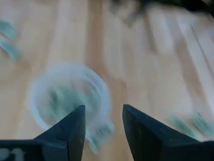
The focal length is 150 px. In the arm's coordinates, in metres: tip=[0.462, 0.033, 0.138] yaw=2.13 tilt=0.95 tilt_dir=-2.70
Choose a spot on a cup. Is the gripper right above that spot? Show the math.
Cup: at (68, 100)
Going straight down, the gripper lands at: (83, 150)
Gap right in the image ≈ -0.029 m
Gap up in the image ≈ 0.067 m
Image right, in the arm's axes = (cos(yaw), sin(yaw)) = (cos(2.13), sin(2.13)) = (-0.531, 0.848)
Image up, in the arm's axes = (-sin(yaw), cos(yaw)) = (-0.848, -0.531)
Move = gap right × image right + gap up × image up = -0.029 × (-0.531, 0.848) + 0.067 × (-0.848, -0.531) = (-0.041, -0.060) m
Target = tip + move = (0.462, 0.033) + (-0.041, -0.060) = (0.421, -0.027) m
Length of the move = √((-0.041)² + (-0.060)²) = 0.073 m
Lined up (within 0.02 m)? 0.073 ≥ 0.02, so no
